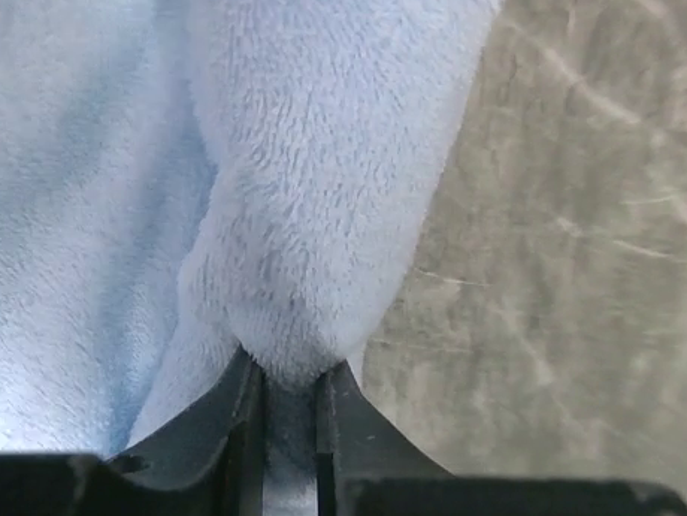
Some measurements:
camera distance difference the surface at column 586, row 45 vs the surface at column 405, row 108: 5.3 cm
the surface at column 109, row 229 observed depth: 14.4 cm
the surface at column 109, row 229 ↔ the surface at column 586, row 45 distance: 14.1 cm
